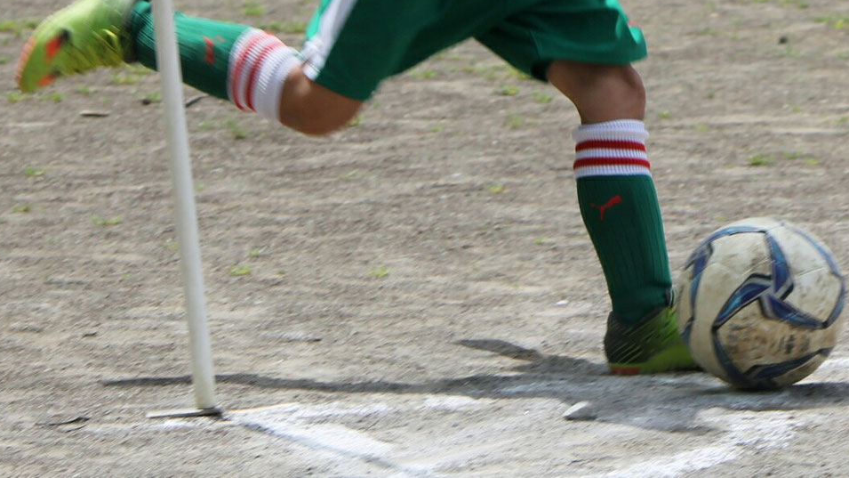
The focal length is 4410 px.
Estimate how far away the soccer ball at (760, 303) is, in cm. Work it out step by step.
Opposite edges: (760, 217), (760, 390)
Actual size ~ 29.5 cm
Size in pixels = 390 - 217 = 173 px
Distance from the camera = focal length * actual size / size in pixels = 4410 * 29.5 / 173 = 752.0 cm
